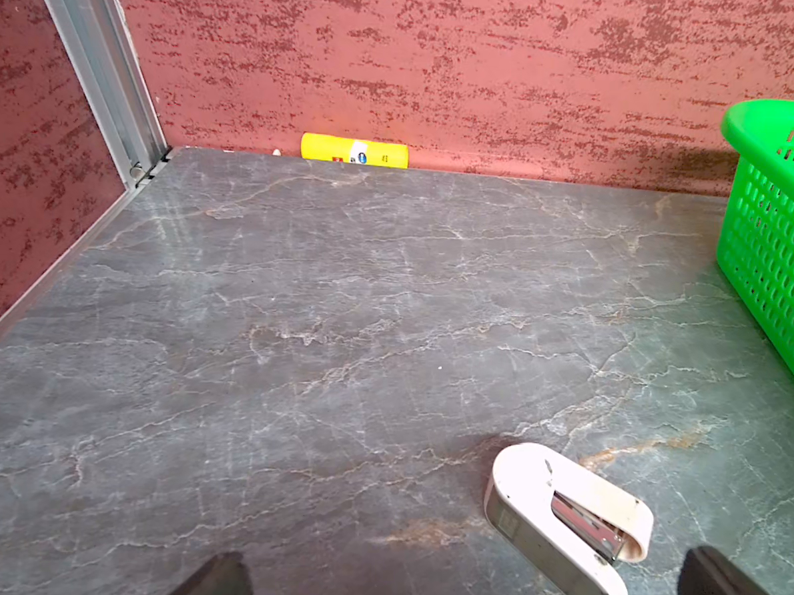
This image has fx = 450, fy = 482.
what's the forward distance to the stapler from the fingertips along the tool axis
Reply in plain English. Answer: Along where the gripper points, the separation between its tips and the stapler is 6cm.
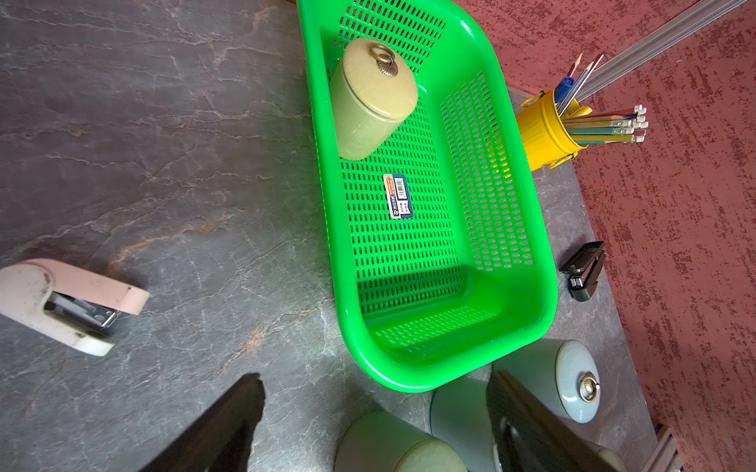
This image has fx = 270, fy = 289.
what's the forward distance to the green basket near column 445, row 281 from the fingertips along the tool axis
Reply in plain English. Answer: Along where the gripper points, the separation between its tips and the green basket is 22cm.
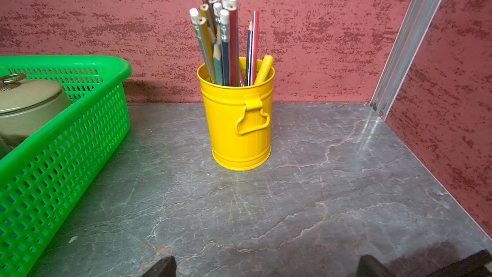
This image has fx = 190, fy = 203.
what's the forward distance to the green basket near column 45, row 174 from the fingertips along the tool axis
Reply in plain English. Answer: Along where the gripper points, the separation between its tips and the green basket is 9cm.
